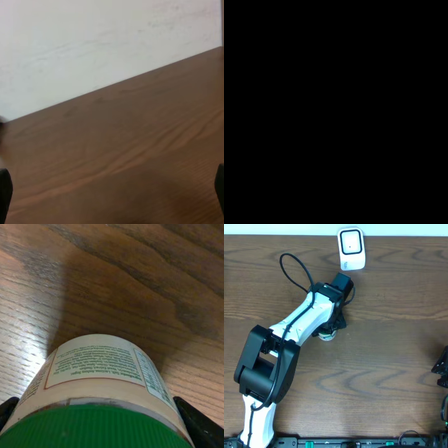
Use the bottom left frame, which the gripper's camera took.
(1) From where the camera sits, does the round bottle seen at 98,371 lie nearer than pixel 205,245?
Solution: yes
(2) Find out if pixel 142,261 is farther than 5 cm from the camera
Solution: yes
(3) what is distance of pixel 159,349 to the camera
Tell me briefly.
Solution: It's 11.6 cm away.
